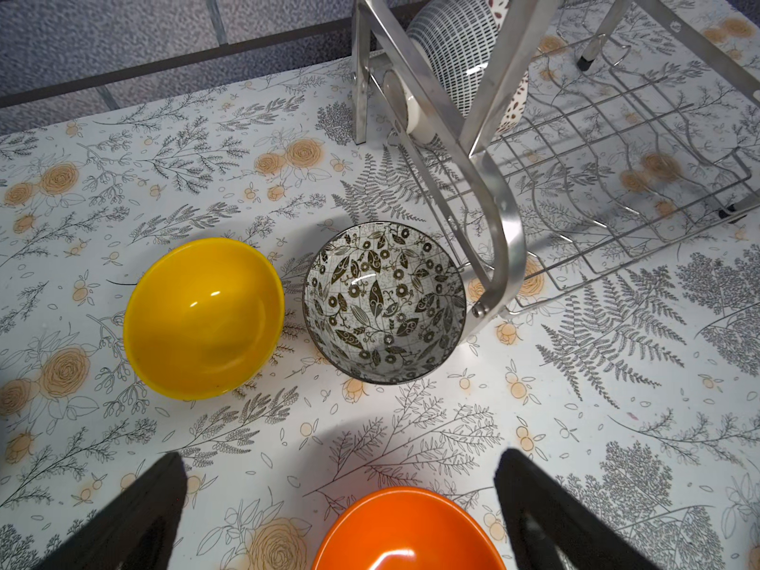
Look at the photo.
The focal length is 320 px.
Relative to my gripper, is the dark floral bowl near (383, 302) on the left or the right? From what I can see, right.
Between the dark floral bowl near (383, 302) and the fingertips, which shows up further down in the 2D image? The fingertips are further down in the 2D image.
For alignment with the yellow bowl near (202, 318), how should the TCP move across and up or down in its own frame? The alignment correction needed for the yellow bowl near (202, 318) in gripper coordinates is 11.3cm left and 5.8cm down.
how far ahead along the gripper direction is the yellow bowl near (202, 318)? It's 16.4cm.
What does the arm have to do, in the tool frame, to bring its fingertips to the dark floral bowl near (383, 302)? The gripper should go 4.0cm right, 5.3cm down and 18.2cm forward.
